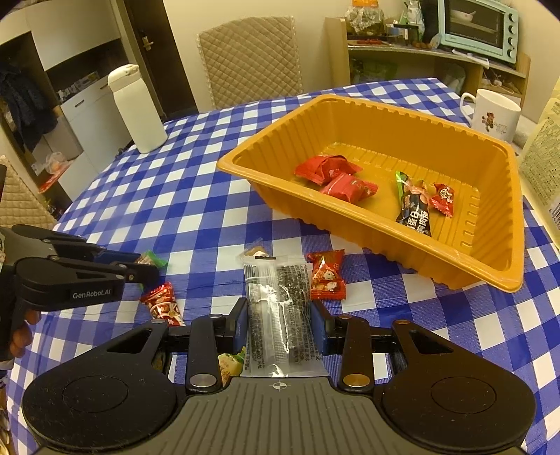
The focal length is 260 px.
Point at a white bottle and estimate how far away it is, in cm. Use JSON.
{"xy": [133, 100], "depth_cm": 37.6}
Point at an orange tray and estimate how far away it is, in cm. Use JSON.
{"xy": [479, 244], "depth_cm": 19.3}
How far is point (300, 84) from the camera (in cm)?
100.9
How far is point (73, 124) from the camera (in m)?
1.500
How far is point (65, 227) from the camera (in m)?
0.357
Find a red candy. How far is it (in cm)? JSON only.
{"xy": [327, 285], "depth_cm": 20.1}
